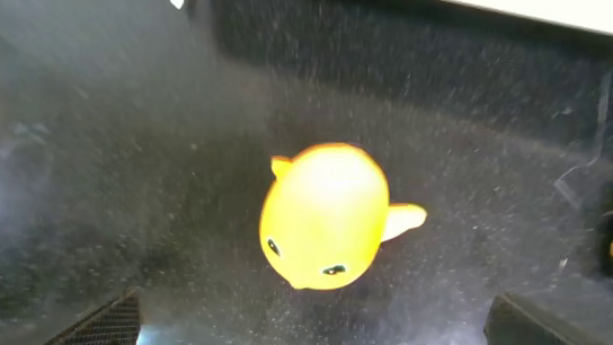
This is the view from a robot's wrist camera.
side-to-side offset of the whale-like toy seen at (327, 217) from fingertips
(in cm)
right by 1.1 cm
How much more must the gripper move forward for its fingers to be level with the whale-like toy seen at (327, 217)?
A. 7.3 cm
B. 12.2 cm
A
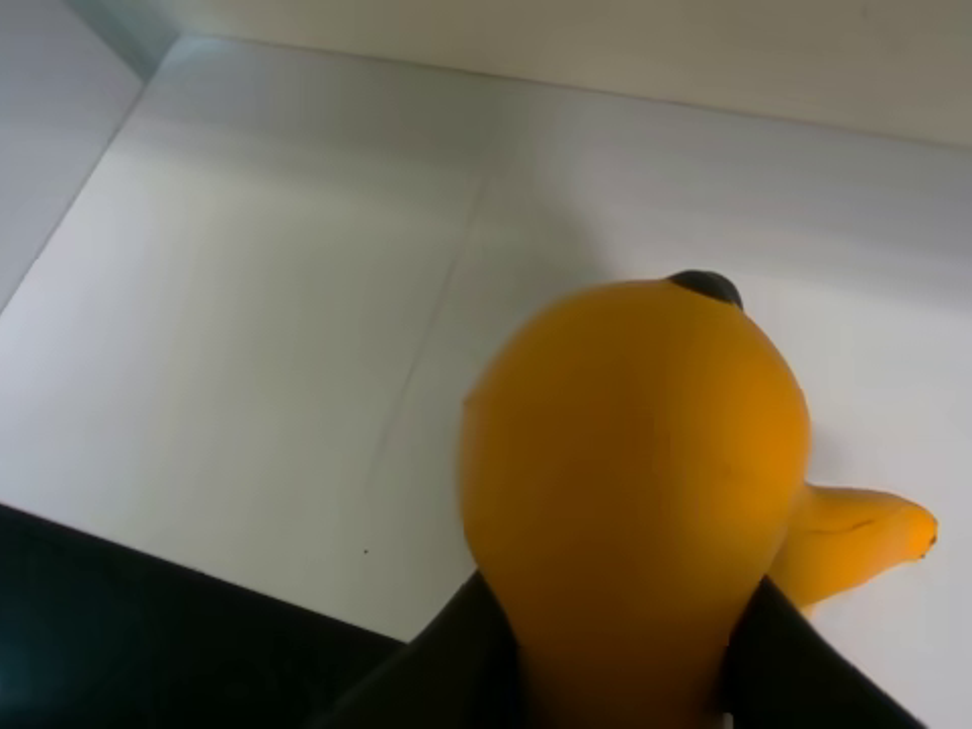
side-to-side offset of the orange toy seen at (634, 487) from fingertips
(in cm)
right by 0.7 cm
